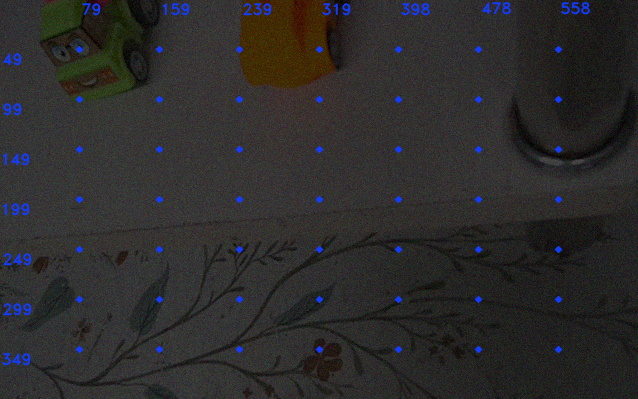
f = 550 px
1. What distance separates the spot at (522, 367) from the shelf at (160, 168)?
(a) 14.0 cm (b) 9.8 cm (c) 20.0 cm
a
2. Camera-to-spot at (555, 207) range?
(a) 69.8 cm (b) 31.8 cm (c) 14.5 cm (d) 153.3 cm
c
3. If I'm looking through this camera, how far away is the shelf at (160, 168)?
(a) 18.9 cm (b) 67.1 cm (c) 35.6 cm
a
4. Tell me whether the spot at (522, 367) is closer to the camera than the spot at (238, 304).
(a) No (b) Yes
b
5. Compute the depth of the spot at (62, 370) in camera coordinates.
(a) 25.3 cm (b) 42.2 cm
a
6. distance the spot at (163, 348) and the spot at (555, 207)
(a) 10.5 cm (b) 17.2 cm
b
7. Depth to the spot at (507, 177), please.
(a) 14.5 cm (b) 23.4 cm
a
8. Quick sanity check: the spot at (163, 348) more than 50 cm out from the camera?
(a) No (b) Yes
a
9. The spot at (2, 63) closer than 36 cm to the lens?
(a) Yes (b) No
a
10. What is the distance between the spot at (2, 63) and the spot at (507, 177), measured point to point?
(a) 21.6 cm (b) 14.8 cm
a
